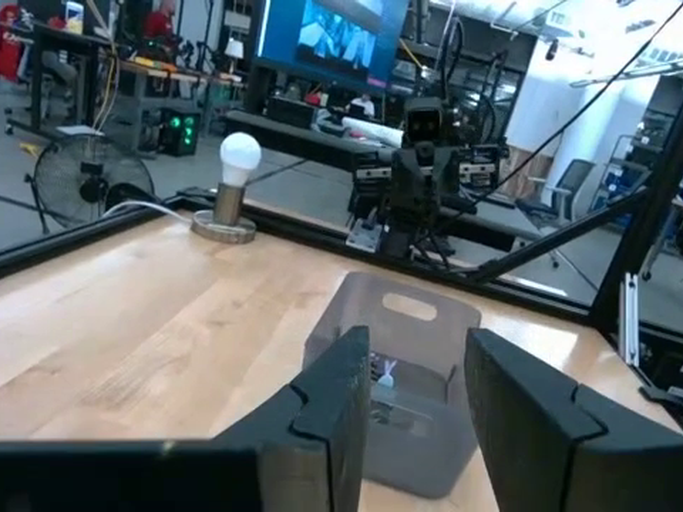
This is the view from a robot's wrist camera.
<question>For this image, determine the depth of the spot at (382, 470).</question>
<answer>Measured from the camera, the spot at (382, 470) is 31.5 centimeters away.</answer>
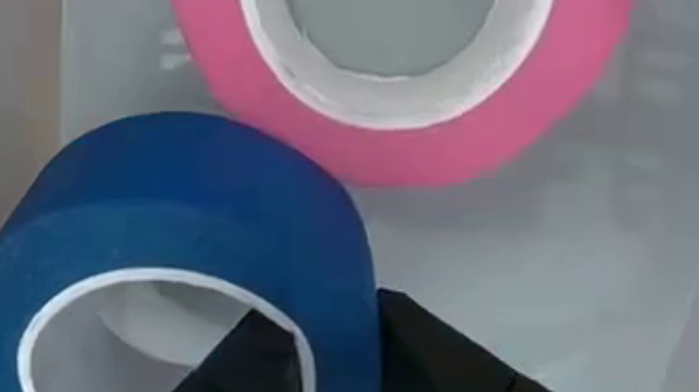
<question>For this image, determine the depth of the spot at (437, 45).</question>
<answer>Measured from the camera, the spot at (437, 45) is 10.6 centimeters away.</answer>
